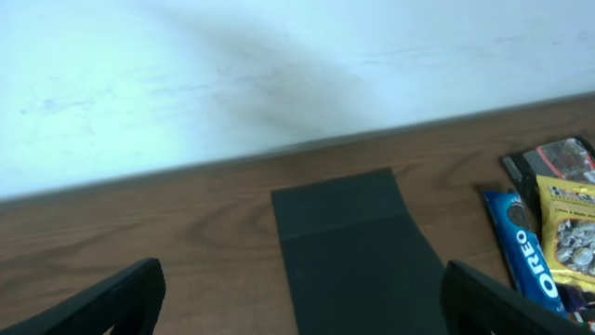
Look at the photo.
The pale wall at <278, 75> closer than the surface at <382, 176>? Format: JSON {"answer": true}
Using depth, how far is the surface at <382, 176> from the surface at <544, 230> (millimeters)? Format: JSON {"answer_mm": 243}
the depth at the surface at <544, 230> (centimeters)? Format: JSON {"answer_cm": 43.7}
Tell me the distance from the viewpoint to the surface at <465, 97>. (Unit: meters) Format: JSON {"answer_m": 0.521}
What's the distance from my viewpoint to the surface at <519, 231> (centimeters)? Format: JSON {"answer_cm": 41.4}
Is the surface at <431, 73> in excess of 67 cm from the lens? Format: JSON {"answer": false}
